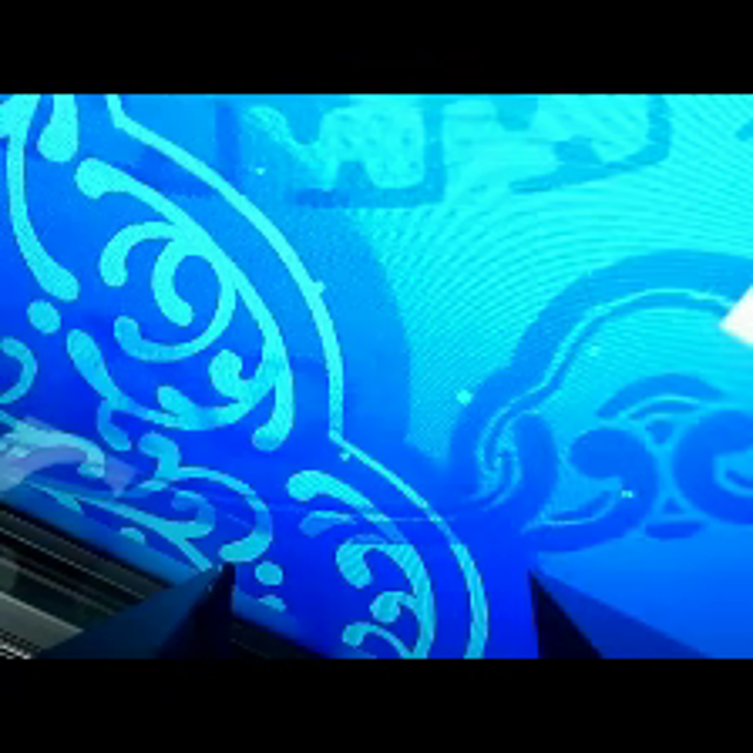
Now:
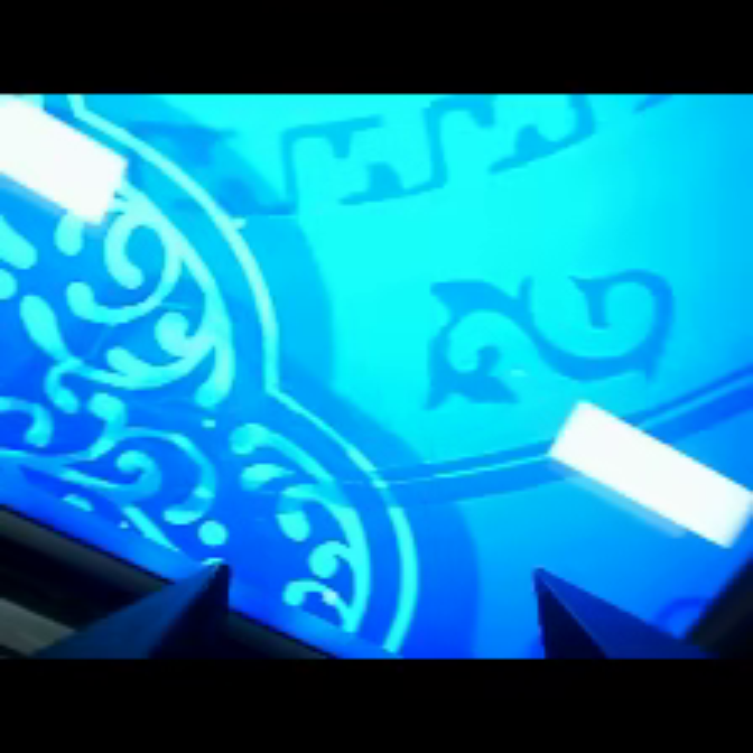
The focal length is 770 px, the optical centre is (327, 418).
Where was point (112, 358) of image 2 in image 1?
[163, 397]
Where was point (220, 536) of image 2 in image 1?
[276, 576]
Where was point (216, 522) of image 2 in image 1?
[273, 563]
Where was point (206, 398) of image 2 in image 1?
[264, 442]
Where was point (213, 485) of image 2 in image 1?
[270, 528]
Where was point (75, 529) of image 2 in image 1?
[136, 554]
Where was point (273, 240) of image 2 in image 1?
[331, 280]
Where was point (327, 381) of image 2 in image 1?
[398, 436]
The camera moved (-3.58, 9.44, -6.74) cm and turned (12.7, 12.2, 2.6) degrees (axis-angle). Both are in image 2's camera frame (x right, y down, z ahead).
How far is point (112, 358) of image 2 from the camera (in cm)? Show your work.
Match in image 1: (163, 397)
Lens distortion: small
Without the rotation = (163, 397) rotated by (-12.7, -12.2, -2.6) degrees = (-22, 587)
Parallax in y = 587 - 358 = 229 px
Pixels from centre = 587 - 418 = 169 px
Depth = (focal length * move down - pixels from centre * move ahead) / parallax = (770 * 9.44 - 169 * (-6.74)) / 229 = (7268.8 - (-1139.06)) / 229 = 8407.86 / 229 = 36.7 cm
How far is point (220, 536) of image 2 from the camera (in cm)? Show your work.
Match in image 1: (276, 576)
Lens distortion: small
Without the rotation = (276, 576) rotated by (-12.7, -12.2, -2.6) degrees = (107, 783)
Parallax in y = 783 - 536 = 247 px
Pixels from centre = 783 - 418 = 365 px
Depth = (focal length * move down - pixels from centre * move ahead) / parallax = (770 * 9.44 - 365 * (-6.74)) / 247 = (7268.8 - (-2460.1)) / 247 = 9728.9 / 247 = 39.4 cm
